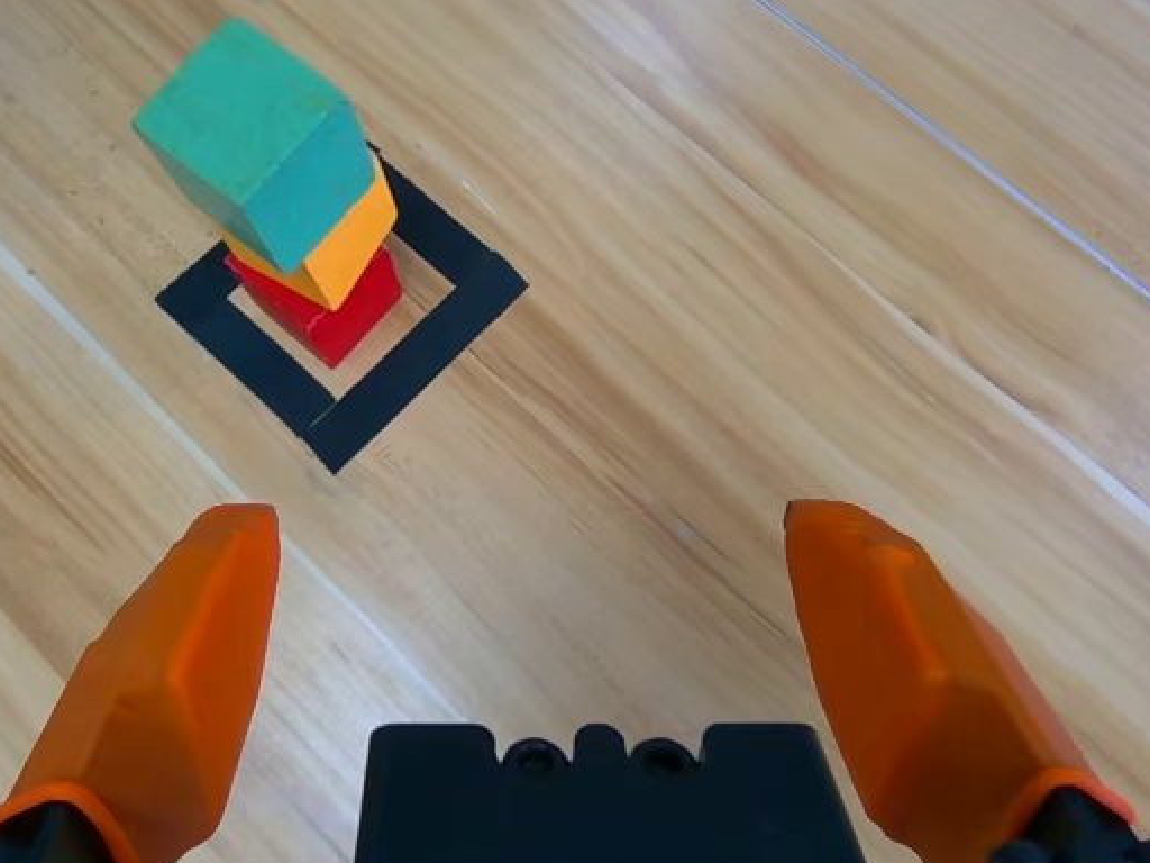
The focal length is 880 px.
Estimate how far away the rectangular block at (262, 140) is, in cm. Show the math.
Actual size ≈ 4.7 cm
Opposite edges: (203, 208), (321, 75)
Size in the image = √((321 - 203)² + (208 - 75)²) = 178 px
Depth = focal length × actual size / size in the image = 880 × 4.7 / 178 = 23.2 cm
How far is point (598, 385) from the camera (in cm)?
32.6
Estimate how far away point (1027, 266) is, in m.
0.327
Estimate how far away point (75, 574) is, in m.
0.319
